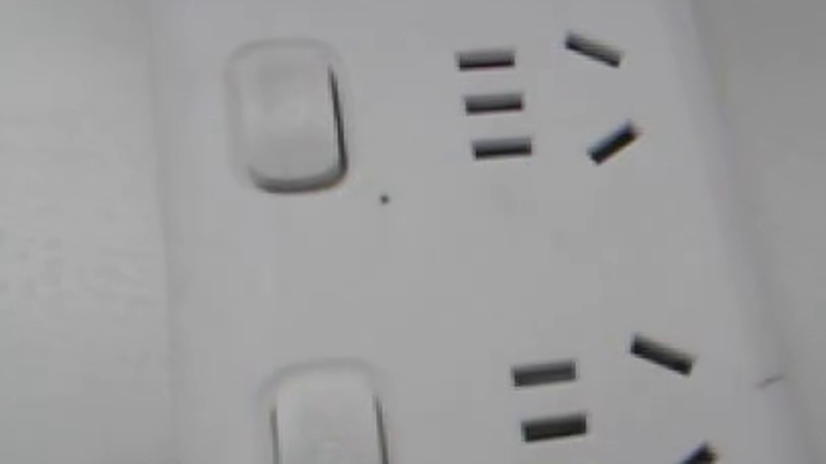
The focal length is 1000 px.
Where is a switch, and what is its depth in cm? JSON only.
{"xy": [285, 88], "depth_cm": 11.5}
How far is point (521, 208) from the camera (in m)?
0.114
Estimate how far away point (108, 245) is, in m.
0.141
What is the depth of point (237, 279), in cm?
10.8
